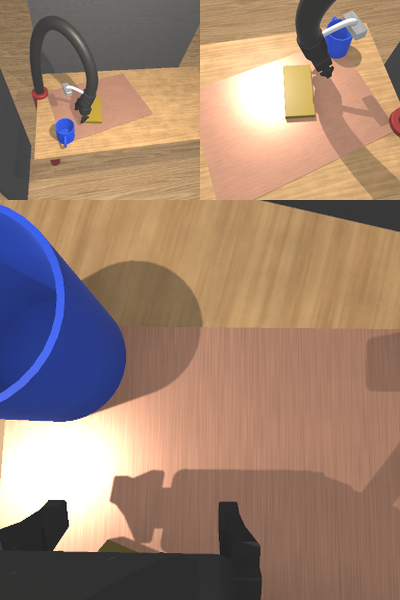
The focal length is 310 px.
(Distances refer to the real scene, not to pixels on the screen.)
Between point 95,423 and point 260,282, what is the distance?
0.475ft

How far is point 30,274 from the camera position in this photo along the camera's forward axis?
172mm

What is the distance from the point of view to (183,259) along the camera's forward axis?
8.33 inches

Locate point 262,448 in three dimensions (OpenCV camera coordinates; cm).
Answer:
(3.9, 3.1, 19.7)

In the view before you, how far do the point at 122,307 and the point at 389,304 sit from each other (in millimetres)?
179

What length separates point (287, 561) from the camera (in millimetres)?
190

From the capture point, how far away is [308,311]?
20.7cm

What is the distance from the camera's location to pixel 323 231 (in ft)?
0.694

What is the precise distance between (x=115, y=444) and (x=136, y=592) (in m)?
0.124

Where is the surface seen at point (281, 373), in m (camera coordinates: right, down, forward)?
(0.053, -0.017, 0.201)

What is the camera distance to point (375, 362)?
0.658 ft

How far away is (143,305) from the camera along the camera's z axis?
0.686 ft

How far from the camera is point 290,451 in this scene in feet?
0.644

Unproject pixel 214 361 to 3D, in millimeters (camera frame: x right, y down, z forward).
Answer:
(10, -25, 202)

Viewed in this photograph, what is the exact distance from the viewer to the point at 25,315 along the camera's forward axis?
203 millimetres

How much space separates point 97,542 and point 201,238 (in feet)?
0.696
